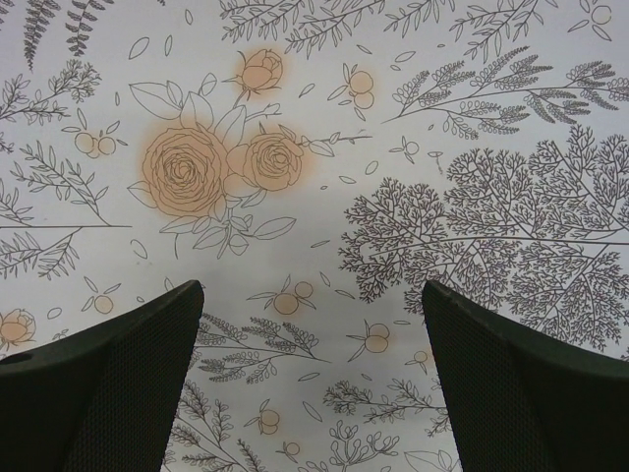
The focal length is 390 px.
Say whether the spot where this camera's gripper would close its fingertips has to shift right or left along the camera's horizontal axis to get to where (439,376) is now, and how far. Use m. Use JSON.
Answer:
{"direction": "right", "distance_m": 0.044}

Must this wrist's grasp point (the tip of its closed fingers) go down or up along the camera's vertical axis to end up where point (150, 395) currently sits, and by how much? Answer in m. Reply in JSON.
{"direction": "down", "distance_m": 0.023}

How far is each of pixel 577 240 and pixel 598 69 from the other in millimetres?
75

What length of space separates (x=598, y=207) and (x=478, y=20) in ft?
0.33

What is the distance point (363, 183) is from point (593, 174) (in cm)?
10.4

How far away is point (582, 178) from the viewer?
0.17 m

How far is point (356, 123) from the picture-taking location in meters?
0.17

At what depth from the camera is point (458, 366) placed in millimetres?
112

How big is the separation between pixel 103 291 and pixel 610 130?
0.807 feet

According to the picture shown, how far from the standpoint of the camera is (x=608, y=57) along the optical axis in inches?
6.54

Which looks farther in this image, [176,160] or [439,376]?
[176,160]

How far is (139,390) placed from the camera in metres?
0.10

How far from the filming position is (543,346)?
0.08 metres

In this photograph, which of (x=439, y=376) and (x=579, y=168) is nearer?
(x=439, y=376)

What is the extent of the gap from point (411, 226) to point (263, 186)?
0.230ft

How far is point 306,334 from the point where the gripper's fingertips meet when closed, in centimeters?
4.5

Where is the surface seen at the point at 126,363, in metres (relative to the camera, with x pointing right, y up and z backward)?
(-0.044, -0.029, -0.090)

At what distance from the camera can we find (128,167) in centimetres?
17.7

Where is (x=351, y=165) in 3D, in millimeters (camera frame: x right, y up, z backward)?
(17, 34, -175)

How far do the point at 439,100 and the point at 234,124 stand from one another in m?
0.09

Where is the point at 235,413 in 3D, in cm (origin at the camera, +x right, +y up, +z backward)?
(-4.0, -8.7, -19.2)

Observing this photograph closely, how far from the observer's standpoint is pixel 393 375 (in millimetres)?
188

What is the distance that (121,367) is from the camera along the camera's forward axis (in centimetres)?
8.8

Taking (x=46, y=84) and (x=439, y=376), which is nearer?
(x=439, y=376)

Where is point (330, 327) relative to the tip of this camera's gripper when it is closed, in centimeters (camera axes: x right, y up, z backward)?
(0.9, -2.3, -3.6)
